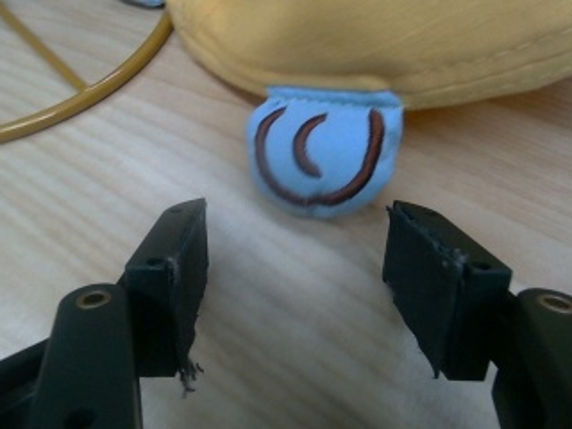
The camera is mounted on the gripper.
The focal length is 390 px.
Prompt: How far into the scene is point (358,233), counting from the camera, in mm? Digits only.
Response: 118

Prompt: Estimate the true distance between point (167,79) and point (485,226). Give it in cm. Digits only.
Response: 12.1

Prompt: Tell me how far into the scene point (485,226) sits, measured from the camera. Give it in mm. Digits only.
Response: 123

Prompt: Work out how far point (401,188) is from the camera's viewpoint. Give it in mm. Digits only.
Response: 127

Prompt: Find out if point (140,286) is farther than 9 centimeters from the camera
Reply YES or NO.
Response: NO

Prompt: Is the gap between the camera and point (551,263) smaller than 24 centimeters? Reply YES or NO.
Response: YES

